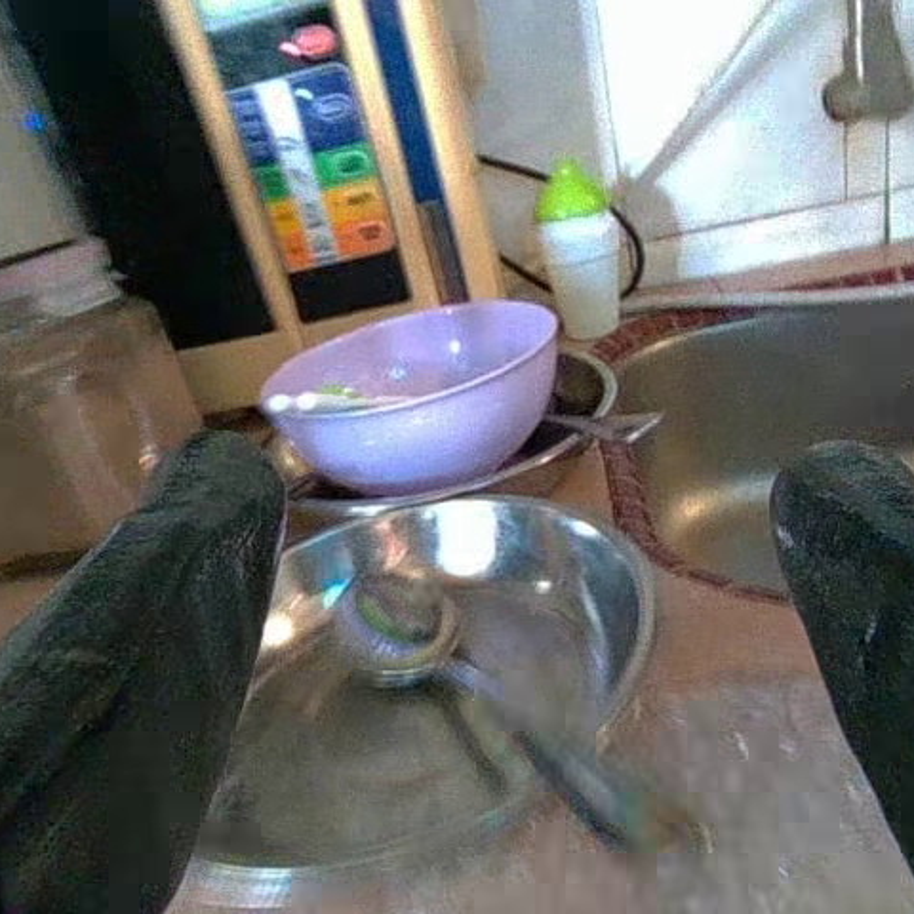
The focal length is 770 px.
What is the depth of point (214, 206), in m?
0.431
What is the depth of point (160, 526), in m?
0.074
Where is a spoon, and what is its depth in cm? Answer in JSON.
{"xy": [395, 623], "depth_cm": 26.2}
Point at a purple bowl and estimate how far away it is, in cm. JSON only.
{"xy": [471, 362], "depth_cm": 40.6}
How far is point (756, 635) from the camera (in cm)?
23.6
